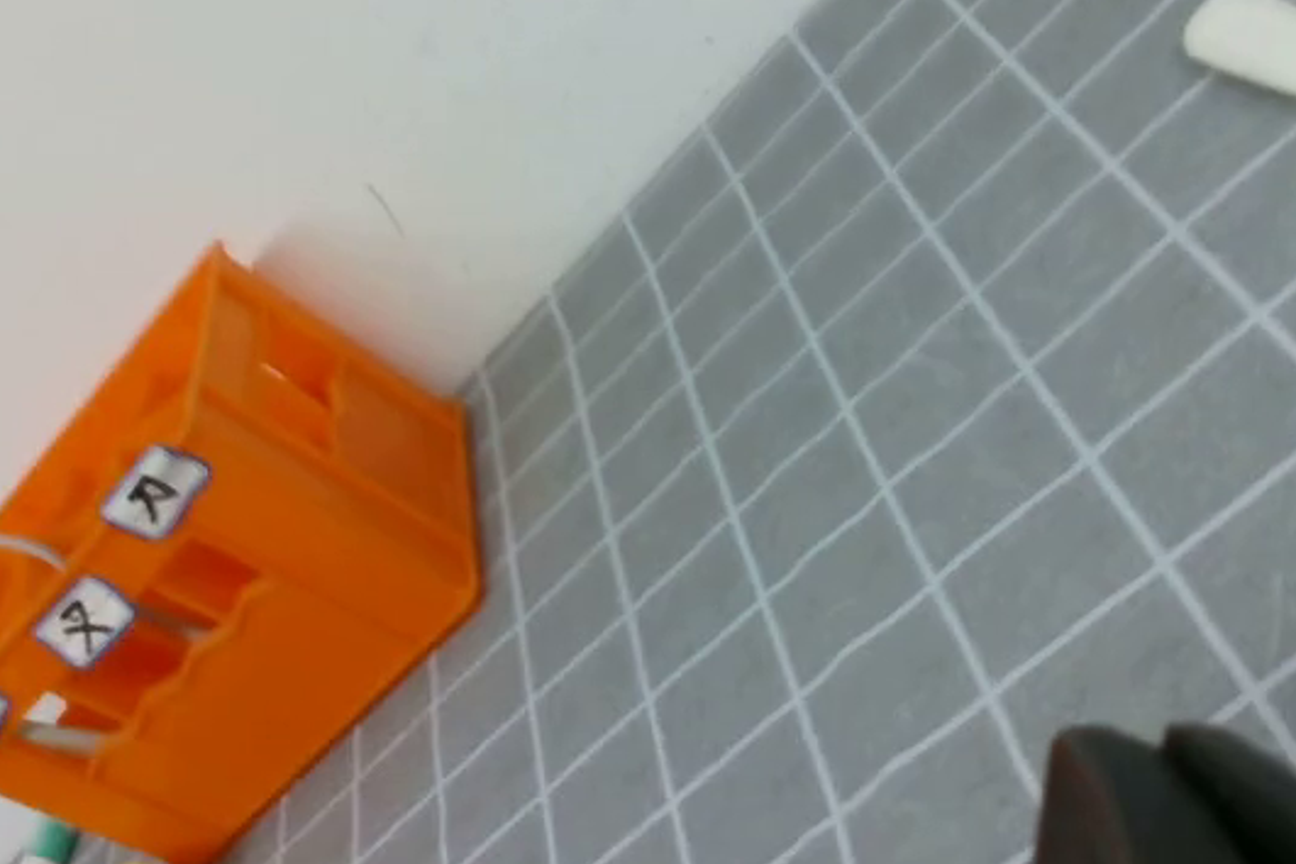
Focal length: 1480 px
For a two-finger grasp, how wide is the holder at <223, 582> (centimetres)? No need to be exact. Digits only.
22
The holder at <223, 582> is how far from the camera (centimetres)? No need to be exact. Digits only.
52
